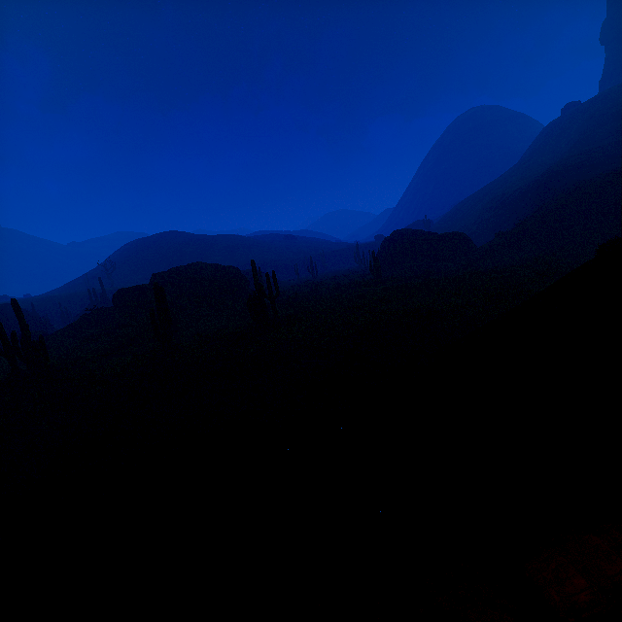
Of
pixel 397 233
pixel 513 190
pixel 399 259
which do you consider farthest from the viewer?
pixel 513 190

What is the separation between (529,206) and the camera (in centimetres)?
3891

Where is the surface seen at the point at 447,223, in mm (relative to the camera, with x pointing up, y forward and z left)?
(20592, 72812, -31969)

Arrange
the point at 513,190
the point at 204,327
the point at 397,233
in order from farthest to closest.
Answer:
the point at 513,190 → the point at 397,233 → the point at 204,327

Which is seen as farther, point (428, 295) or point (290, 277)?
point (290, 277)

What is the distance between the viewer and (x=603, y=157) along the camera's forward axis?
40281 mm

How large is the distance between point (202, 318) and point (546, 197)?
132ft

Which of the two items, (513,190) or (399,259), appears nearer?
(399,259)

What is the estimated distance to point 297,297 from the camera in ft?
93.2

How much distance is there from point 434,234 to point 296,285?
19.0m

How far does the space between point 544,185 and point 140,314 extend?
165ft

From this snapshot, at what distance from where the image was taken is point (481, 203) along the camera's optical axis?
62594 mm

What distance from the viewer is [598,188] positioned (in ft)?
98.2

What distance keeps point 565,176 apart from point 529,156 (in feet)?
124

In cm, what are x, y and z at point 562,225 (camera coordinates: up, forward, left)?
(782, 2861, -2311)

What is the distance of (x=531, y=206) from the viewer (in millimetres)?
38031

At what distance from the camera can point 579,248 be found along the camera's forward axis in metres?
23.6

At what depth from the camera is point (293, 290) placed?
3816cm

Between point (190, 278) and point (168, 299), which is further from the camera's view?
point (190, 278)

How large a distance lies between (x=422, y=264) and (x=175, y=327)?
26796 mm

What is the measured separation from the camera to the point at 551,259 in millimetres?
22672

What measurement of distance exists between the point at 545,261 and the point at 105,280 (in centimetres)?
8228

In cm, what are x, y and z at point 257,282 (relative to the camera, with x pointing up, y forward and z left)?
(161, 1747, 303)
